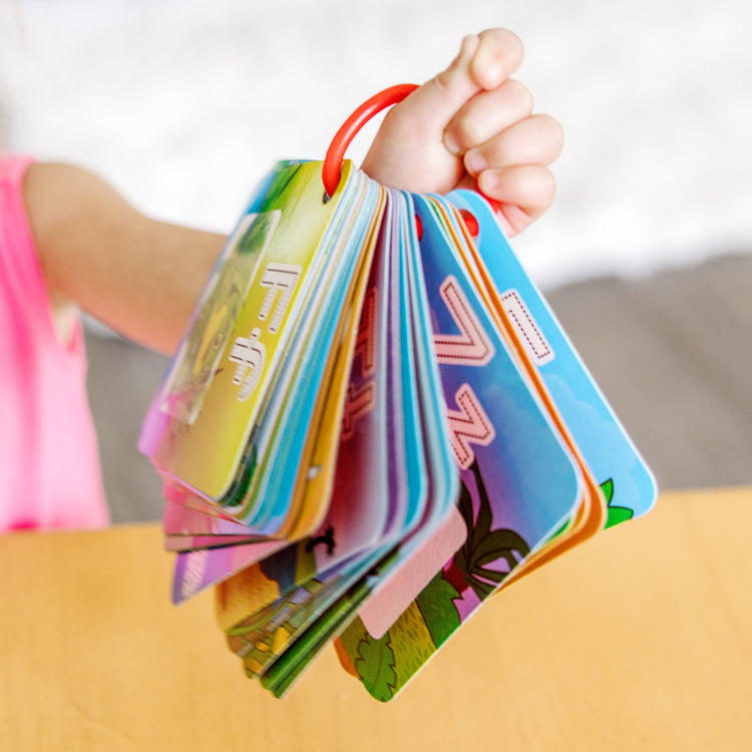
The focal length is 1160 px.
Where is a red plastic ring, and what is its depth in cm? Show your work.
Position in the image: (355, 127)
Opposite edges: (322, 178), (399, 83)
Apparent span = √((399 - 322)² + (178 - 83)²) = 122 px
Actual span ≈ 3.2 cm
Distance from the camera = focal length · actual span / apparent span = 1160 · 3.2 / 122 = 30.4 cm
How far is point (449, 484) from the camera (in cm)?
25.1
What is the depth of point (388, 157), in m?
0.369
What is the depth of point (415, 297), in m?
0.276
